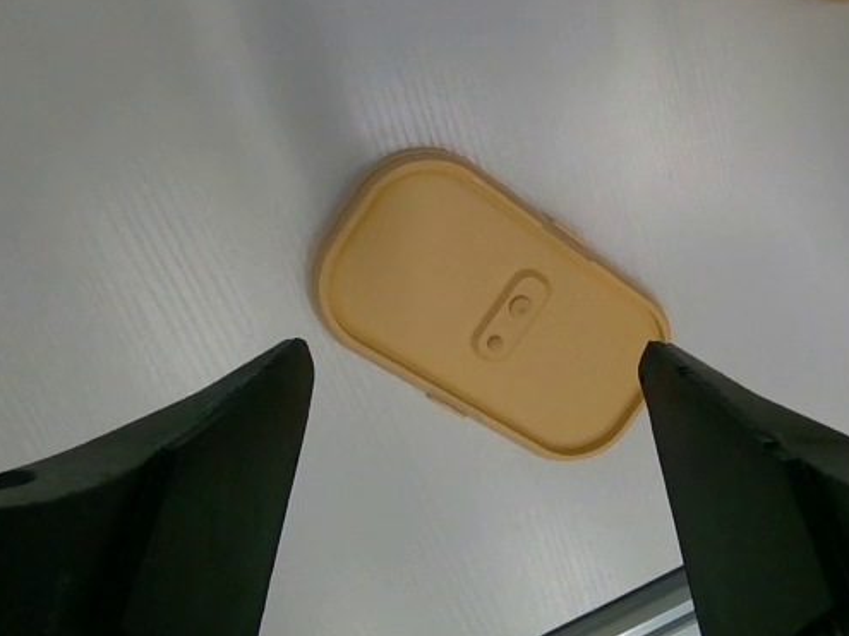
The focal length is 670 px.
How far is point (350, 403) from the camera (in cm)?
31.5
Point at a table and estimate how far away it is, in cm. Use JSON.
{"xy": [146, 60], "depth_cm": 25.8}
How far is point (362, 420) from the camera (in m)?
0.32
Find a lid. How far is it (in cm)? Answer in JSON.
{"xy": [487, 304], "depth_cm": 31.6}
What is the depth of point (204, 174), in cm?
27.4
